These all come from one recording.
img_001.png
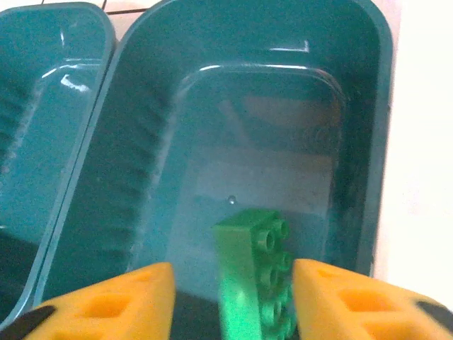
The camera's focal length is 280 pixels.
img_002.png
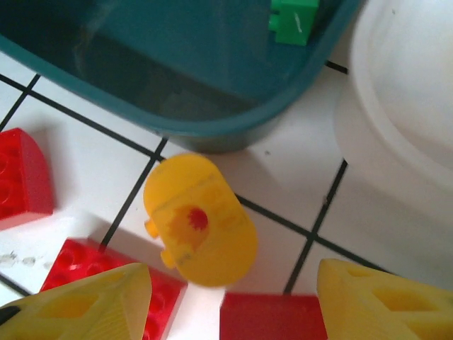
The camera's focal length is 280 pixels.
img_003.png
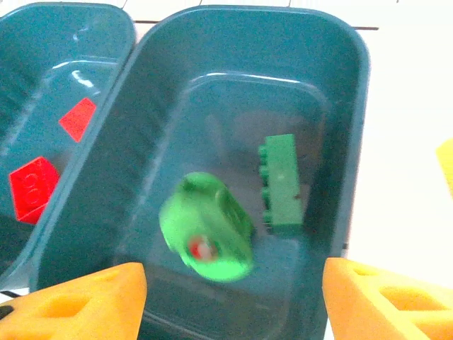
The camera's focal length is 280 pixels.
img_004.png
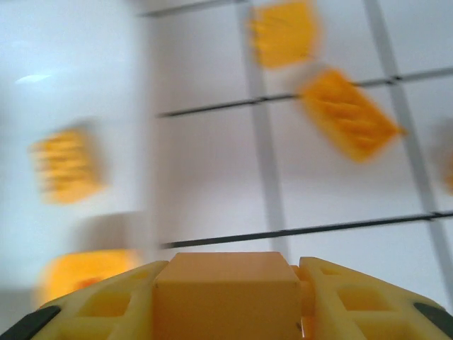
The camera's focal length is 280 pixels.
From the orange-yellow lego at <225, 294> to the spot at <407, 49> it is twenty-three centimetres.
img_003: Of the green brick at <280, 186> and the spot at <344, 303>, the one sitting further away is the green brick at <280, 186>.
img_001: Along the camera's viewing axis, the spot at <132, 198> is twenty-one centimetres out.
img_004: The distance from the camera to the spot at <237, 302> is seven centimetres.
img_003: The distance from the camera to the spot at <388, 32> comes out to twenty-five centimetres.
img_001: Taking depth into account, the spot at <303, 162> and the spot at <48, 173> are twenty-three centimetres apart.
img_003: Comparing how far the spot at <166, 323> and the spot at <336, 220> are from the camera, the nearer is the spot at <336, 220>.
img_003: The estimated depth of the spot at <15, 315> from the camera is six centimetres.
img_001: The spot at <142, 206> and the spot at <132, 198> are one centimetre apart.
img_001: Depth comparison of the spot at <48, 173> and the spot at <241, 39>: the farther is the spot at <48, 173>.
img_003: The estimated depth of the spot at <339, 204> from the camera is fourteen centimetres.
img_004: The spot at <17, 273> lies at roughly twenty centimetres from the camera.
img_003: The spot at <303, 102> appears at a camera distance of twenty-three centimetres.
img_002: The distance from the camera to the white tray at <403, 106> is sixteen centimetres.
